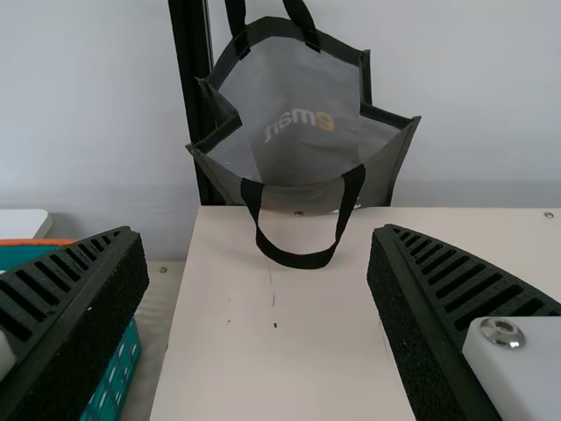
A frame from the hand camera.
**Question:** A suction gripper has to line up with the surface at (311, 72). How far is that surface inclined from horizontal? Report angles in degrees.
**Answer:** 57

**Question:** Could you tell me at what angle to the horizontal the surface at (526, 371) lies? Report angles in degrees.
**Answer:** 15

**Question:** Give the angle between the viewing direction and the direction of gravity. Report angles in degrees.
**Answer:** 47

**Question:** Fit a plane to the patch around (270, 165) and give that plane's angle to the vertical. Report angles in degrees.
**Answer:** 1

